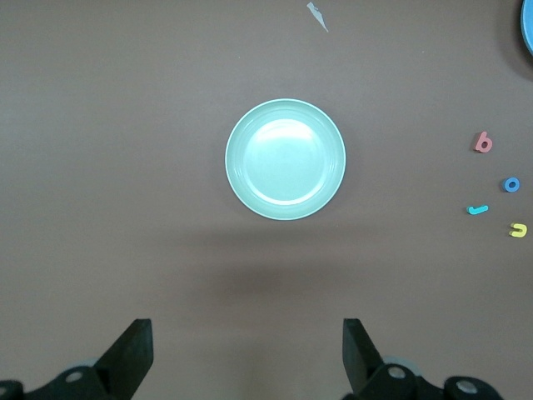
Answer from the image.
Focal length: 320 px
**Question:** How wide is the green plate, so I know how far to open the claw, in meters? Reply in plain English.
**Answer:** 0.198 m, roughly.

**Question:** what is distance of the green plate to the camera
Report lengths in meters. Reply in plain English.
**Answer:** Maybe 0.550 m.

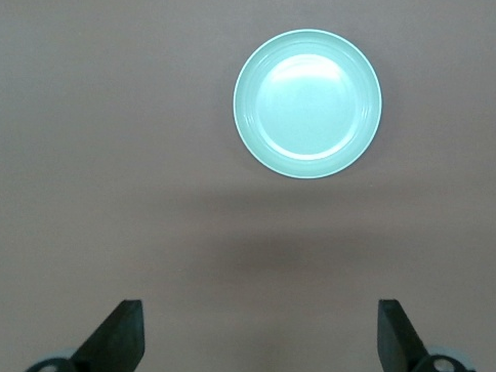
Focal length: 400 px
**Question:** what is distance of the green plate to the camera
Report lengths in meters. Reply in plain English.
**Answer:** Maybe 0.550 m.

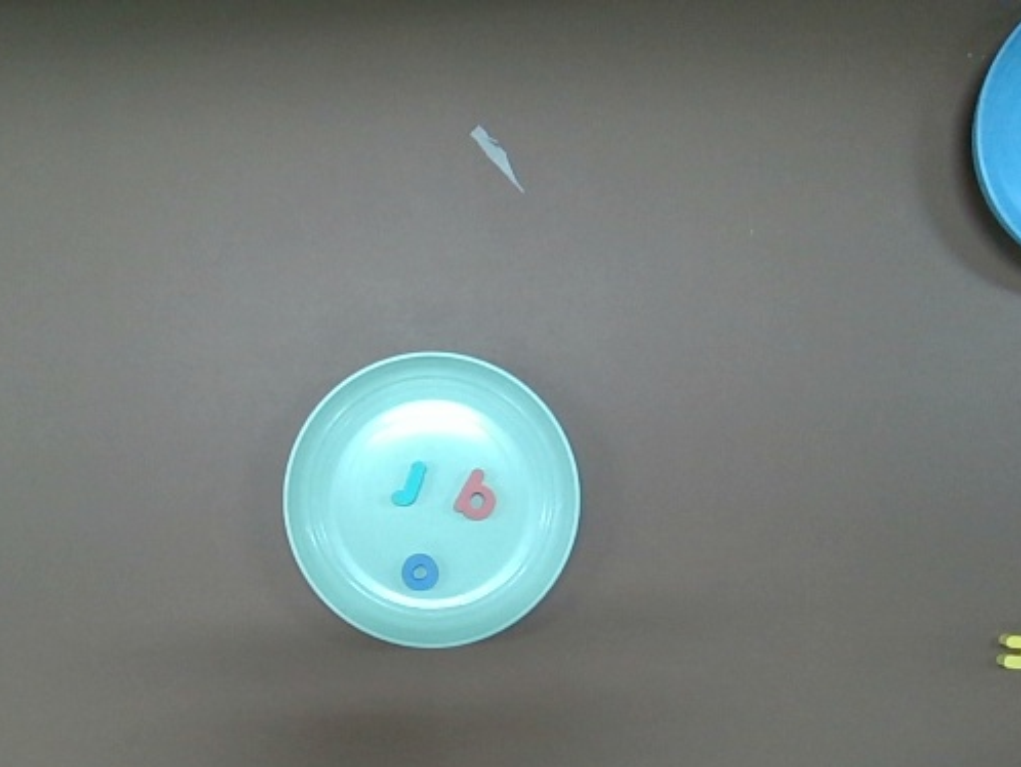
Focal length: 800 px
**Question:** what is distance of the green plate to the camera
Report lengths in meters. Reply in plain English.
**Answer:** Maybe 0.549 m.

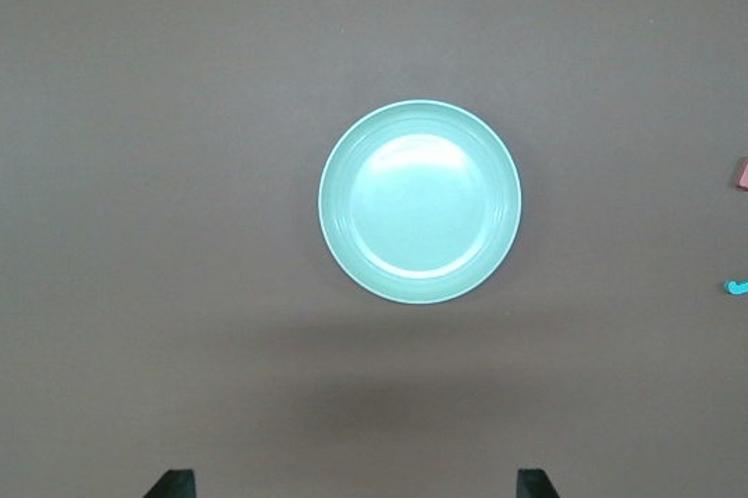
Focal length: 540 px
**Question:** what is distance of the green plate to the camera
Report lengths in meters. Reply in plain English.
**Answer:** Maybe 0.550 m.

